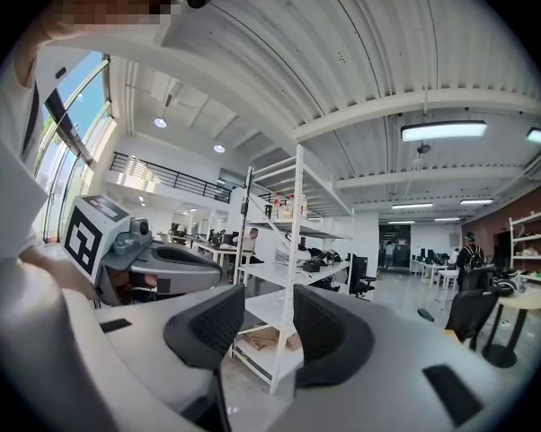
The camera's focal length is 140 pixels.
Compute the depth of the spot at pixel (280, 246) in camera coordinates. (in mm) approx. 1655 mm
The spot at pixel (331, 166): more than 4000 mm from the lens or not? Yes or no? no
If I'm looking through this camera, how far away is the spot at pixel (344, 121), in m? approx. 1.291 m
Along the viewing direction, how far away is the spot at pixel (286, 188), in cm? approx. 139.9 cm
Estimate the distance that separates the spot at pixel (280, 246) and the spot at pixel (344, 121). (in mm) approx. 1679 mm
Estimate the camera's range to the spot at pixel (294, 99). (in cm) approx. 130.8 cm
